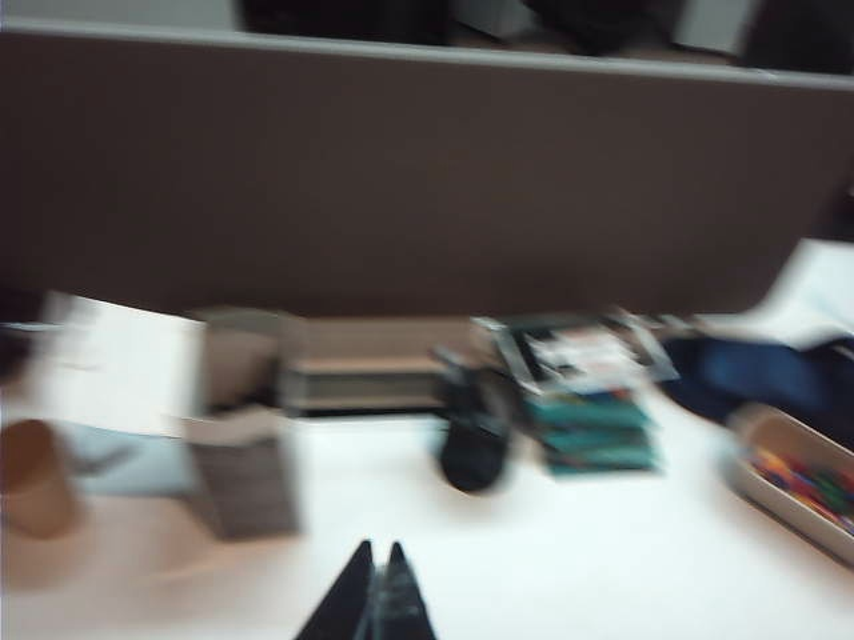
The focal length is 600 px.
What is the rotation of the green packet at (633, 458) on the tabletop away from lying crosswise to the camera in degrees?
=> 5
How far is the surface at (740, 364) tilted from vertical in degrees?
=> 72
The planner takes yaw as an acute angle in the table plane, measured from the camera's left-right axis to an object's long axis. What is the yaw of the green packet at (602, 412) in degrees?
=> 4
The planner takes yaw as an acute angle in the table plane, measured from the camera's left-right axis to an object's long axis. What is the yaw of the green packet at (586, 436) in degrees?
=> 9
